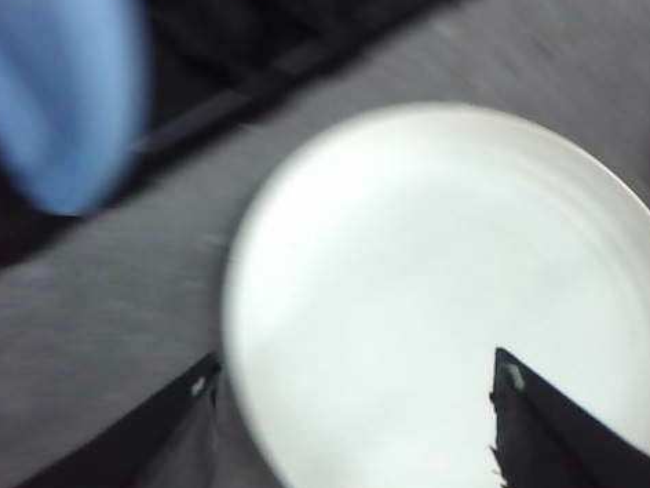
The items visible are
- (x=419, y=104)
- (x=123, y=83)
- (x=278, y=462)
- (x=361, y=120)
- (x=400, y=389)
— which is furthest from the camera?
(x=419, y=104)

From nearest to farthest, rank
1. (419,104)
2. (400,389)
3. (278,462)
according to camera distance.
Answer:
(278,462) → (400,389) → (419,104)

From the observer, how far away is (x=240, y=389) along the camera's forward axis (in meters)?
0.28

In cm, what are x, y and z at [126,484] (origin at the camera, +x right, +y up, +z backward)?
(-2.5, -3.1, -8.3)

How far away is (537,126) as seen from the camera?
335mm

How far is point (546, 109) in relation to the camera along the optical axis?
0.34 meters

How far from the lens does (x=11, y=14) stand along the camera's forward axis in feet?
0.89

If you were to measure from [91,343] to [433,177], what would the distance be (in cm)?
17.7

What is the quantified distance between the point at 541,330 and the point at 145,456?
236 millimetres

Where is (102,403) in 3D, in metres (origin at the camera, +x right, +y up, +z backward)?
(-0.094, -0.067, -0.274)

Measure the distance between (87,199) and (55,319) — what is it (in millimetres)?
78

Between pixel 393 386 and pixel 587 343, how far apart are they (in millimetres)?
93

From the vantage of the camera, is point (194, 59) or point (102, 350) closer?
point (102, 350)

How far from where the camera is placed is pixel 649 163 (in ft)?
1.07

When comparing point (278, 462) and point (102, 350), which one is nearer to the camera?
point (278, 462)

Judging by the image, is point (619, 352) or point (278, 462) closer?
point (278, 462)

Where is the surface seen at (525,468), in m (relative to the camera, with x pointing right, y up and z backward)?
(0.033, -0.037, -0.103)

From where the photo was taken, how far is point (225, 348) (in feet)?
0.94

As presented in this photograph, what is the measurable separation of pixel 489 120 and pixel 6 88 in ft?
0.75

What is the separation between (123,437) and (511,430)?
64 millimetres

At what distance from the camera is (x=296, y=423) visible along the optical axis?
264mm

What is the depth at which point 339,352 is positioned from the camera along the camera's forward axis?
11.14 inches

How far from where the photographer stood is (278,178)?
288 mm
